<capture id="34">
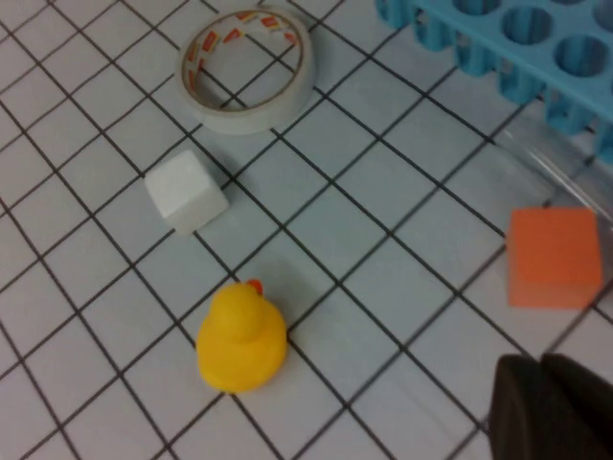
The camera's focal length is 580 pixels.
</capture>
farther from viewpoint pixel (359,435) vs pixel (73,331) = Pixel (73,331).
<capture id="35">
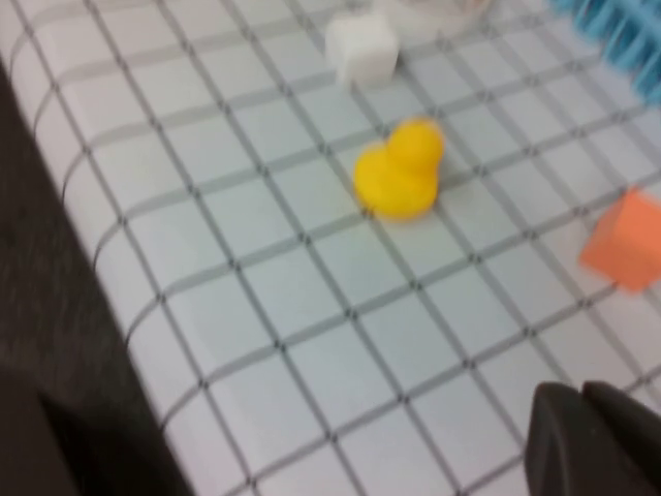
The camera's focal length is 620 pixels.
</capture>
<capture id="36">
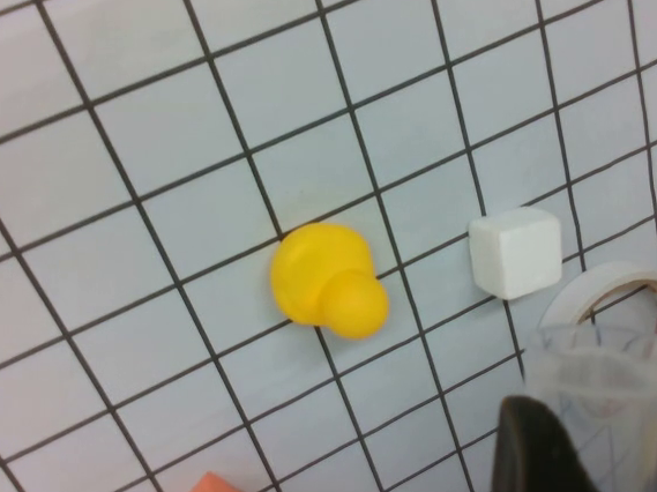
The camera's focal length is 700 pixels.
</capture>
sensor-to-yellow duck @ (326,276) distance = 360 millimetres.
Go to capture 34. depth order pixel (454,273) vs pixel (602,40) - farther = Pixel (454,273).
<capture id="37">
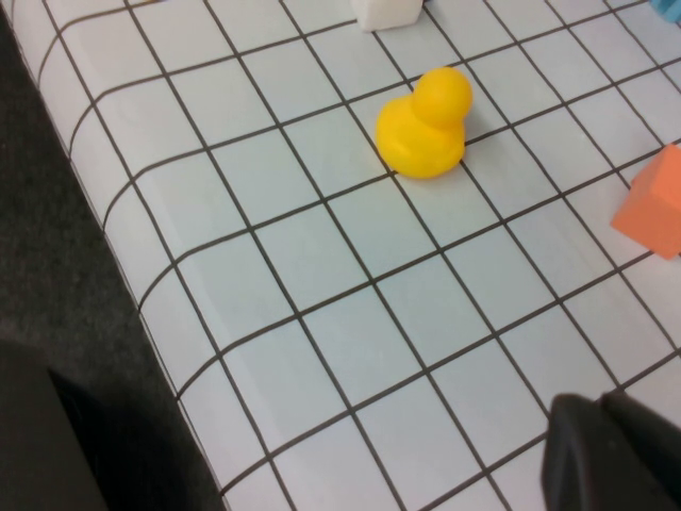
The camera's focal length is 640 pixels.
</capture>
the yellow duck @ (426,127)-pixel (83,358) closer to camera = The yellow duck @ (426,127).
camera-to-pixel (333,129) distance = 409 millimetres.
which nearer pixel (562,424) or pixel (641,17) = Pixel (562,424).
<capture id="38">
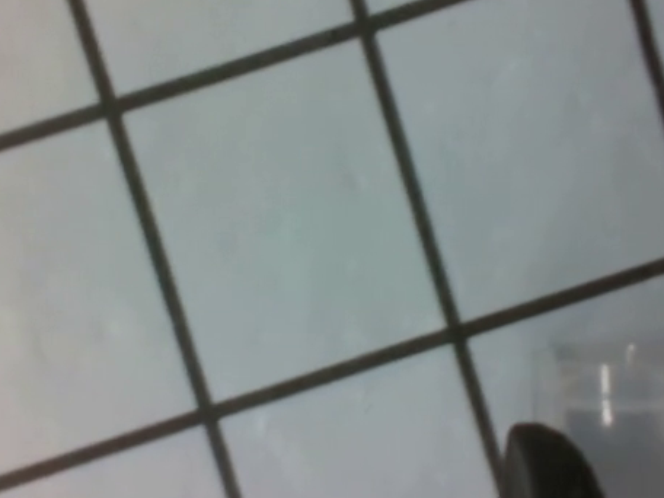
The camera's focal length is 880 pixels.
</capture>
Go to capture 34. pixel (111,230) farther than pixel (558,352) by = 94 millimetres.
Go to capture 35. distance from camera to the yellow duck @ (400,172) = 391 millimetres.
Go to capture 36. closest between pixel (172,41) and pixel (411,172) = Pixel (172,41).
